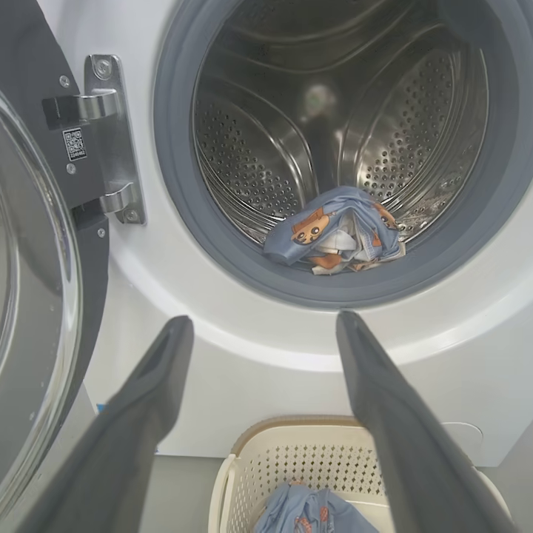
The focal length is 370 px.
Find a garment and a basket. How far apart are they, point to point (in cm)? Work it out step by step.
Garment: pixel (338, 235), depth ≈ 40.4 cm
Basket: pixel (312, 450), depth ≈ 49.0 cm
Offset in the image plane ≈ 28.0 cm
Depth offset = 49.0 - 40.4 = 8.6 cm
Total distance = √(offset in the image plane² + depth offset²) = √(28.0² + 8.6²) = 29.3 cm
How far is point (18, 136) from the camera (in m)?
0.150
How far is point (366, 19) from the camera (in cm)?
54.6
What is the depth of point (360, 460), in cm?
49.8
